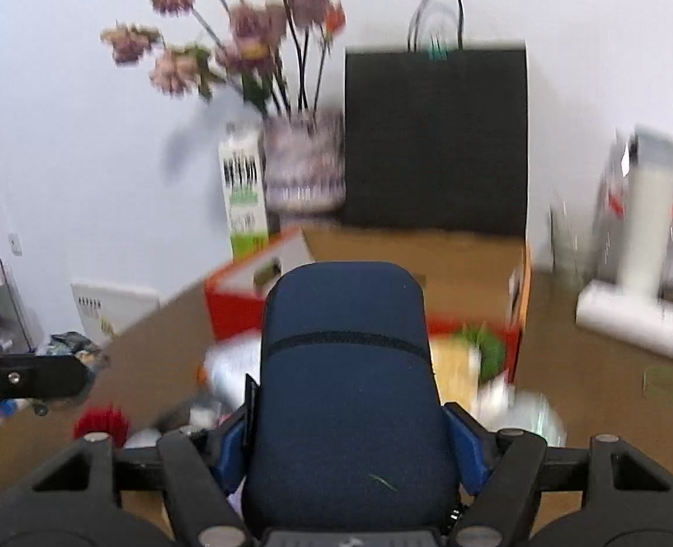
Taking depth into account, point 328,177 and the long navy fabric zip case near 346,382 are 22 inches apart.
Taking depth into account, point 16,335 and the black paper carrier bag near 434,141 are 72 inches apart.
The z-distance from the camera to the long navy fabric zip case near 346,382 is 4 inches.
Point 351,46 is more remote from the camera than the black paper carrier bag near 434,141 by 4 inches.
